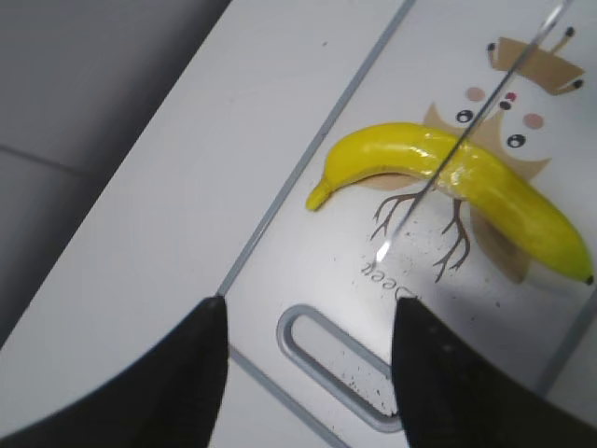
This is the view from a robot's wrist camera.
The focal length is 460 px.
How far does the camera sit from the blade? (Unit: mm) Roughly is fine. Roughly 324 mm.
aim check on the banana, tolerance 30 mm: No.
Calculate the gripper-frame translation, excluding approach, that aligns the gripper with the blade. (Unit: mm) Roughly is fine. 155 mm right and 62 mm up.
